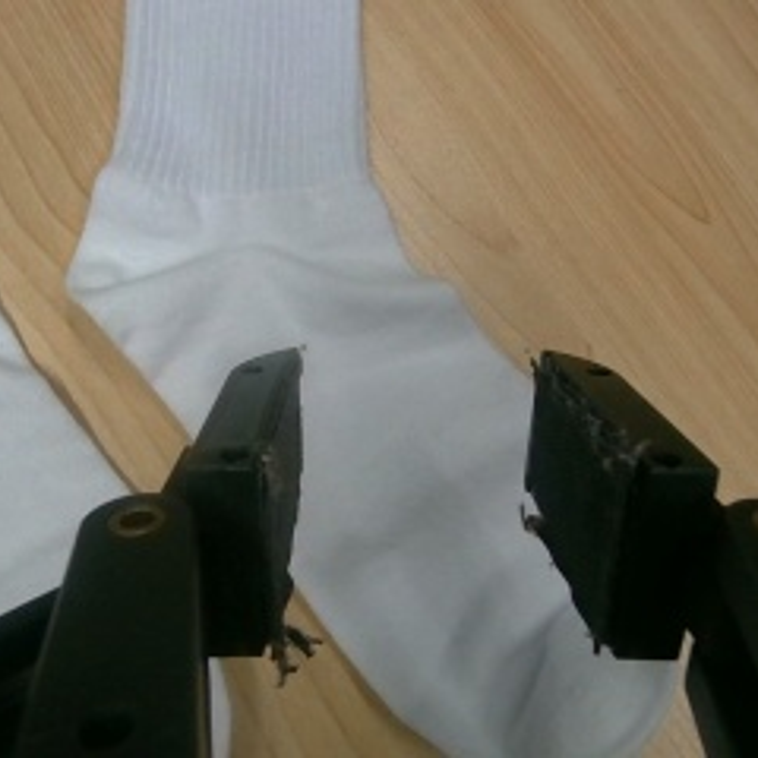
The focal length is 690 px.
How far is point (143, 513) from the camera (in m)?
0.07
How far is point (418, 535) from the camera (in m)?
0.18
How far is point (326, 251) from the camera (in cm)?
19.4
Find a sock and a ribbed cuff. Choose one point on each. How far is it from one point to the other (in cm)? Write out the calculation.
Sock: pixel (241, 260), depth ≈ 19.0 cm
Ribbed cuff: pixel (241, 121), depth ≈ 20.0 cm
Difference across the image ≈ 4.2 cm
Depth difference = 20.0 - 19.0 = 1.0 cm
Distance = √(difference across the image² + depth difference²) = √(4.2² + 1.0²) = 4.3 cm
